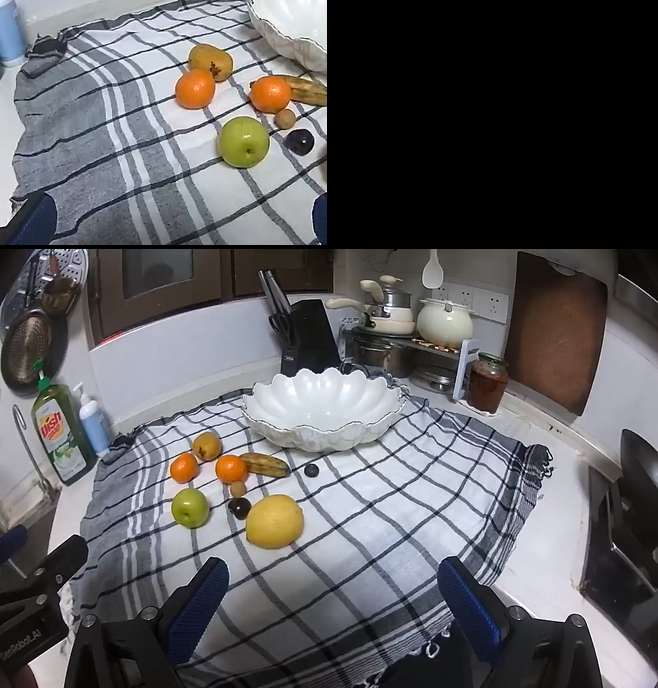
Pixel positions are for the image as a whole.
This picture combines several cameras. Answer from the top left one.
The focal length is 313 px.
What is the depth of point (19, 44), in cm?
46.4
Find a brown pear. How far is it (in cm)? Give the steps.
Location: (210, 61)
Edges: (189, 52), (232, 71)
Apparent size = √((232 - 189)² + (71 - 52)²) = 47 px
Physical size ≈ 6.3 cm
Depth = focal length · physical size / apparent size = 313 · 6.3 / 47 = 42.0 cm
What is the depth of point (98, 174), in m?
0.296
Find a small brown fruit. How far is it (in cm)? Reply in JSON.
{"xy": [285, 118], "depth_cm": 32.3}
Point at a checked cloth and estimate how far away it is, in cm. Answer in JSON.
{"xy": [188, 243], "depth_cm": 23.8}
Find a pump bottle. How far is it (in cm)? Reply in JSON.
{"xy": [2, 25], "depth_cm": 42.4}
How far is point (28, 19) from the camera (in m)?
0.512
